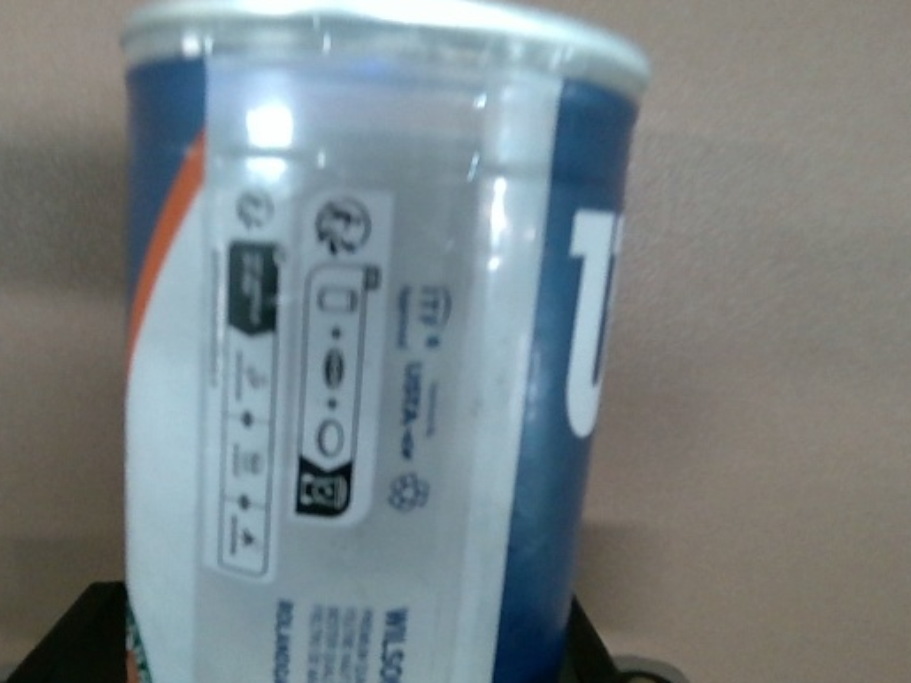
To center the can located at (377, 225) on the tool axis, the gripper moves 1.0 centimeters to the right and 8.2 centimeters up.
